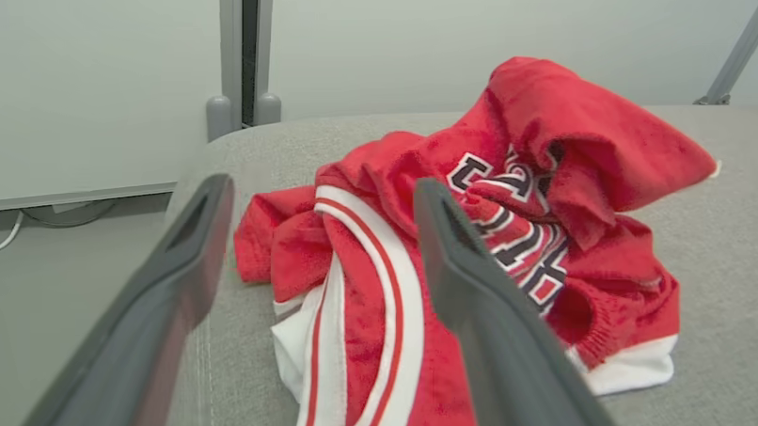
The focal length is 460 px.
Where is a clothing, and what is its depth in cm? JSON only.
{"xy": [387, 274], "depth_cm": 20.3}
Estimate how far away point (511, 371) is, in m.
0.067
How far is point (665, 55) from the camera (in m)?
0.927
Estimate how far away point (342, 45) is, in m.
0.723
